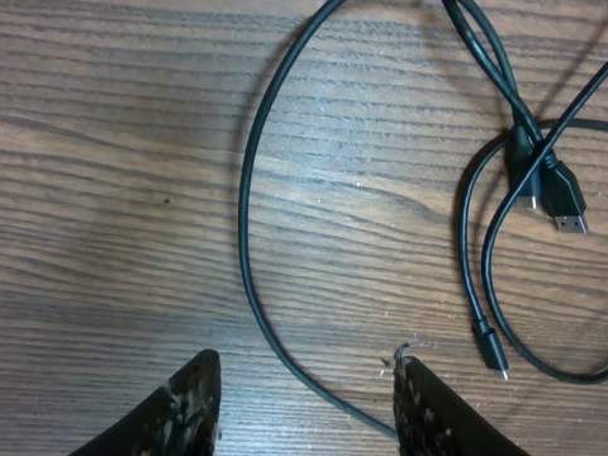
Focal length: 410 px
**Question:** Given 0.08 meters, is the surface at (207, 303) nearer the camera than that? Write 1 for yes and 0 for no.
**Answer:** 0

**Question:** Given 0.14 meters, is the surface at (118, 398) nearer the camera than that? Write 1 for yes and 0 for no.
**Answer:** 0

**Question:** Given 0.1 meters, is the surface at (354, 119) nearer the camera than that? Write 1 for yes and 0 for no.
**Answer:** 0

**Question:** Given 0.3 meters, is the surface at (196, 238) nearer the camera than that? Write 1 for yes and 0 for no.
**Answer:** 1

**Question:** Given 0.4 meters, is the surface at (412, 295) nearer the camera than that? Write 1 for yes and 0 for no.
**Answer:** 1

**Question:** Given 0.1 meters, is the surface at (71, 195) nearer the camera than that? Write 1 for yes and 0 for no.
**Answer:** 0

